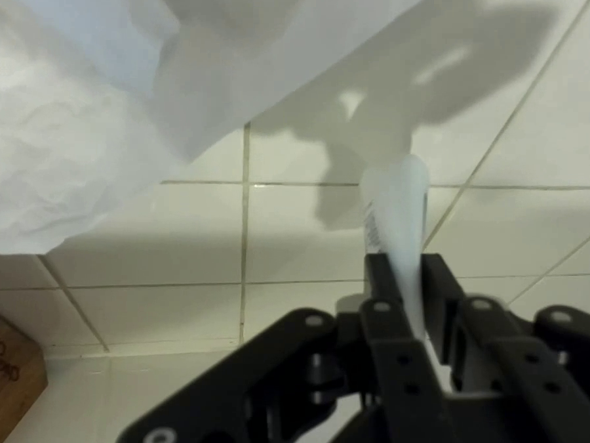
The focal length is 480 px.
what is distance of the spot at pixel (265, 117) to the camera
19.2 centimeters
Please give distance of the spot at pixel (111, 344) from the spot at pixel (468, 115).
34.2 centimeters
Depth to the spot at pixel (25, 81), please.
15.7 centimeters
Camera-to-spot at pixel (111, 344) range?
40.8 centimeters
Camera-to-spot at pixel (201, 362) range?
43.2 centimeters
